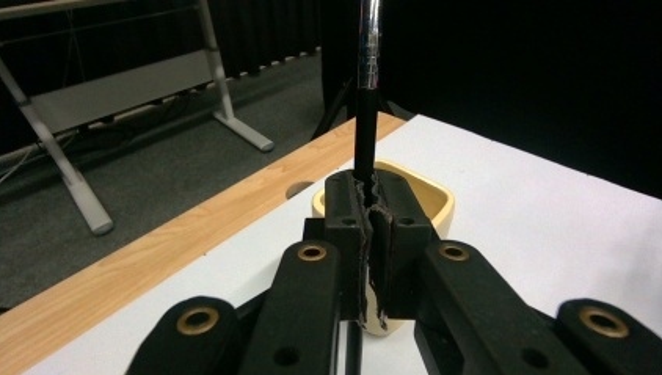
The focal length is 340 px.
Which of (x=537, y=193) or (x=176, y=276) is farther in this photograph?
(x=537, y=193)

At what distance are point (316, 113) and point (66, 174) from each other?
1.185 metres

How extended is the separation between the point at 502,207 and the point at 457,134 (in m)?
0.162

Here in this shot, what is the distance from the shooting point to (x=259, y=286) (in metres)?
0.318

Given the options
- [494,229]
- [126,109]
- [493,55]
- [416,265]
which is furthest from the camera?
[126,109]

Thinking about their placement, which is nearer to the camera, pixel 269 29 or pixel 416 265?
pixel 416 265

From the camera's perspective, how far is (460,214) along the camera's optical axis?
1.263ft

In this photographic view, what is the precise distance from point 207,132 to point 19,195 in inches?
32.52

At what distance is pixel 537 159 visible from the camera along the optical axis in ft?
1.513

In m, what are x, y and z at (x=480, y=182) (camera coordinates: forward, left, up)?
(0.428, -0.189, 0.006)

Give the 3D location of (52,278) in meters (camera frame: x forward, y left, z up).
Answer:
(1.103, 0.917, -0.300)

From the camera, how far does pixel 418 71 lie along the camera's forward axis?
111.4 centimetres

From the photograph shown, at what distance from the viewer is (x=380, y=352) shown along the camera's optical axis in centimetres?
26.9

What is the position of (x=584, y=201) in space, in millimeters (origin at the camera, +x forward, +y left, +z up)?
(397, -297, -17)

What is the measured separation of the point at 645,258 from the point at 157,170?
1628 millimetres

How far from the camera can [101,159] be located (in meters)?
1.604

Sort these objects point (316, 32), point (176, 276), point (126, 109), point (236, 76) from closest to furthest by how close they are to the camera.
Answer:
1. point (176, 276)
2. point (126, 109)
3. point (236, 76)
4. point (316, 32)

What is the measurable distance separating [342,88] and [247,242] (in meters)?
1.233

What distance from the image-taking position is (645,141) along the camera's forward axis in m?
0.703

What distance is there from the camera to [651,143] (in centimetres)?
69.6

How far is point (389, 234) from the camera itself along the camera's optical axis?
0.080 metres

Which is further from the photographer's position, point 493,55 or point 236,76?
point 236,76

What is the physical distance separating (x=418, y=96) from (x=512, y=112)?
337 millimetres
